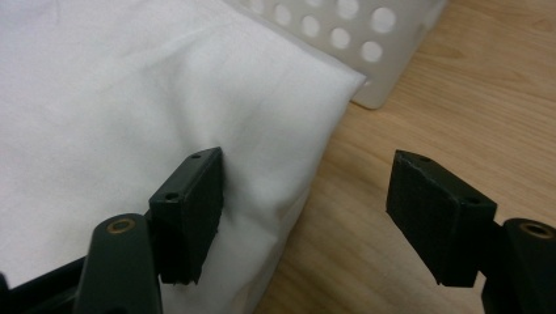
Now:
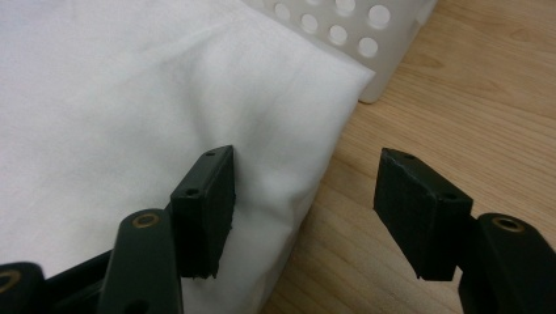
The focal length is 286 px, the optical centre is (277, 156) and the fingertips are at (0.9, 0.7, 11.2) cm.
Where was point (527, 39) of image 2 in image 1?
[550, 29]
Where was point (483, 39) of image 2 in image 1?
[504, 30]
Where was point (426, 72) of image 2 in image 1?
[446, 62]
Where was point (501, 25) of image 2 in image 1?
[522, 15]
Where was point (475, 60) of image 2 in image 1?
[497, 51]
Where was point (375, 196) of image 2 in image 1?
[388, 199]
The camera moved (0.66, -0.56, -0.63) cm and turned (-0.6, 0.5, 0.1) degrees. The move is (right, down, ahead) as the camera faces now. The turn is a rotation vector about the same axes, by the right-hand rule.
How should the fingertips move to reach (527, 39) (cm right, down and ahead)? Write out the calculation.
Same point in image 1: (550, 29)
Lens distortion: small
With the camera's turn undone = (550, 29) rotated by (0.6, -0.5, -0.1) degrees = (546, 26)
Shift in x = 546 - 527 = 19 px
Pixels from centre = 546 - 277 = 269 px
Depth = (focal length * move right - pixels from centre * move ahead) / shift = (286 * 0.66 - 269 * (-0.63)) / 19 = (188.76 - (-169.47)) / 19 = 358.23 / 19 = 18.9 cm
Right of the camera ~ 16.7 cm
Down from the camera ~ -7.8 cm
Offset = (right, down, depth) - fingertips = (16.7, -7.8, 18.9) - (0.9, 0.7, 11.2) = (15.8, -8.5, 7.7) cm
Between the fingers? no
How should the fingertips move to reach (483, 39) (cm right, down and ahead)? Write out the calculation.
Same point in image 1: (504, 30)
Lens distortion: small
With the camera's turn undone = (504, 30) rotated by (0.6, -0.5, -0.1) degrees = (501, 27)
Shift in x = 501 - 483 = 18 px
Pixels from centre = 501 - 277 = 224 px
Depth = (focal length * move right - pixels from centre * move ahead) / shift = (286 * 0.66 - 224 * (-0.63)) / 18 = (188.76 - (-141.12)) / 18 = 329.88 / 18 = 18.3 cm
Right of the camera ~ 13.3 cm
Down from the camera ~ -7.6 cm
Offset = (right, down, depth) - fingertips = (13.3, -7.6, 18.3) - (0.9, 0.7, 11.2) = (12.4, -8.3, 7.1) cm
Between the fingers? no
